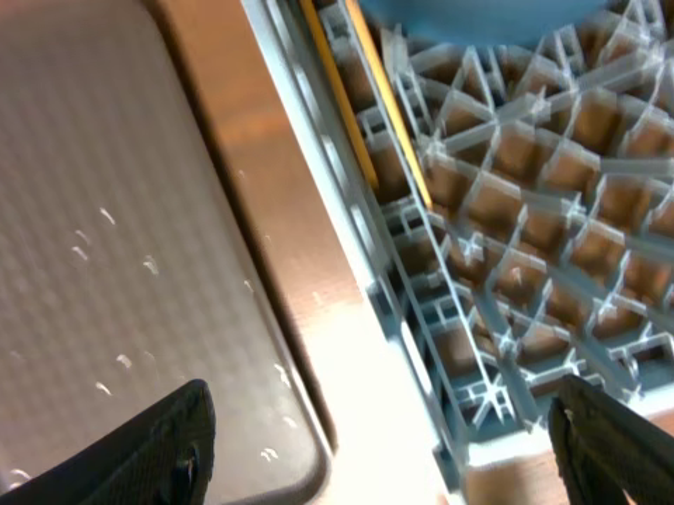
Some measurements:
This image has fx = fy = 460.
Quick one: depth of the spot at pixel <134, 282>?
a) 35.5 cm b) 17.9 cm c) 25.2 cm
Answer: a
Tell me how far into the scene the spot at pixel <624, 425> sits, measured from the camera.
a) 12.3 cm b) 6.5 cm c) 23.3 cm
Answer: b
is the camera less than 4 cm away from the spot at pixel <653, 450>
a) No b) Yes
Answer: a
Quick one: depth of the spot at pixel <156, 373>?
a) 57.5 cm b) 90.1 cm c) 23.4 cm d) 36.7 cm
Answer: d
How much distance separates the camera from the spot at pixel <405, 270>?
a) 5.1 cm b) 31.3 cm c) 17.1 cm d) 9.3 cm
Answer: b
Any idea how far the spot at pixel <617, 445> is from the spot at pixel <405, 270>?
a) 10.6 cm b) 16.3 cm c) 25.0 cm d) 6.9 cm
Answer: c
